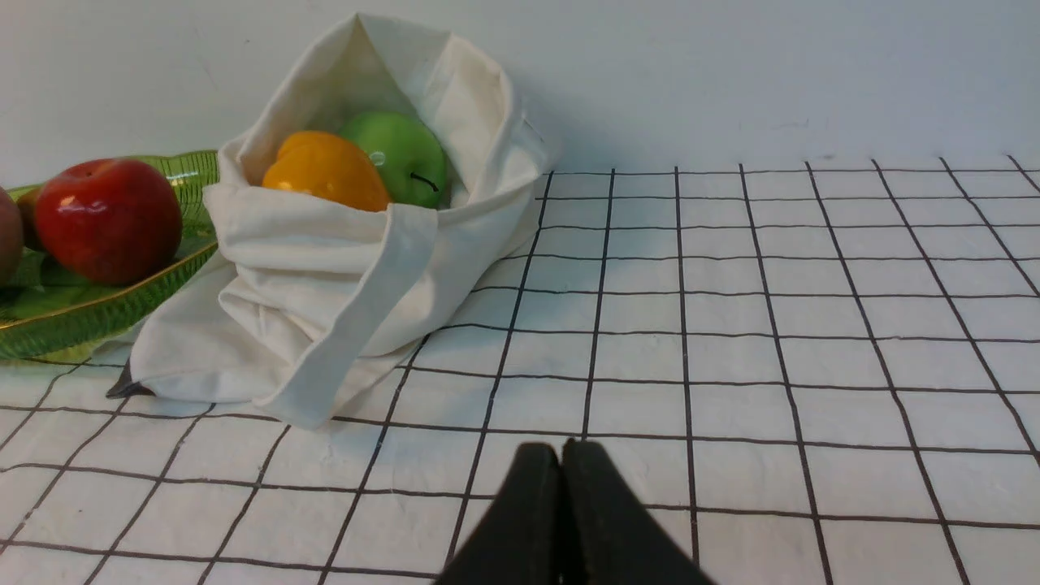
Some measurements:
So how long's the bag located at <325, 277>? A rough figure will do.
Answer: around 25 cm
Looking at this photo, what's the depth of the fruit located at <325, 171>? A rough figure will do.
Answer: around 39 cm
